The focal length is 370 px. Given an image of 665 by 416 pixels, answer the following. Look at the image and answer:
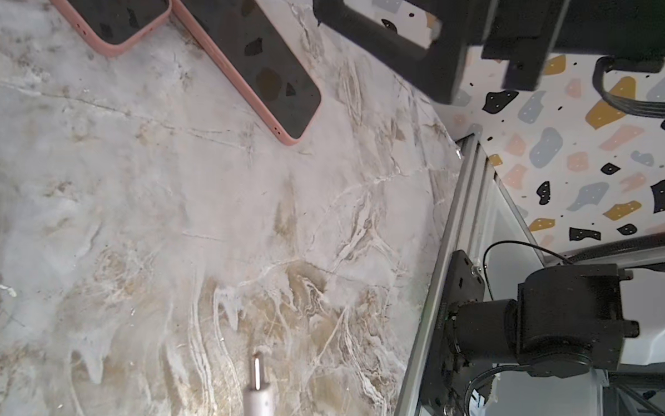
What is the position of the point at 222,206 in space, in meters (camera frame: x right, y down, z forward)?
(-0.081, -0.001, 0.266)

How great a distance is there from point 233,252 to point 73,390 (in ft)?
0.423

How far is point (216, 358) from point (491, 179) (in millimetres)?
550

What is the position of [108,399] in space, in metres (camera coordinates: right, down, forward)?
(-0.121, 0.096, 0.174)

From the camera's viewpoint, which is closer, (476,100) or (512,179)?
(476,100)

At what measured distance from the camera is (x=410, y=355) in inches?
15.59

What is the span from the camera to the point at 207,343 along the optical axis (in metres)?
0.226

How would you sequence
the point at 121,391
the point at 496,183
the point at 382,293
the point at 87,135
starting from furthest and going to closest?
the point at 496,183
the point at 382,293
the point at 87,135
the point at 121,391

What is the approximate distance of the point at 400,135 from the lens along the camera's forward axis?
485mm

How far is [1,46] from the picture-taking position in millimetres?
188

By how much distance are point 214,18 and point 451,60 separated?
0.677ft

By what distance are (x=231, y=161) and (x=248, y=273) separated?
0.081m

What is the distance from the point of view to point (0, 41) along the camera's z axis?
0.618 feet

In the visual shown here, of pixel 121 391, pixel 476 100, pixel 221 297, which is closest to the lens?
pixel 121 391

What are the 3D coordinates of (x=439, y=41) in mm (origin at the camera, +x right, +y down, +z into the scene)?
(39, -58, 165)

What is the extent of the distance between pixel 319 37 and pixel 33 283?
343mm

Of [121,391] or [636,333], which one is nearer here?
[121,391]

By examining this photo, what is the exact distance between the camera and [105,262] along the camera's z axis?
19.4 centimetres

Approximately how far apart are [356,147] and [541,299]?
0.217m

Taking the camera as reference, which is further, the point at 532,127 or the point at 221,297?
the point at 532,127

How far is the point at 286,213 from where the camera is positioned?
311mm

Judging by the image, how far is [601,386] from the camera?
0.841 metres

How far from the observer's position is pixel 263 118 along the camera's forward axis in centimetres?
31.8
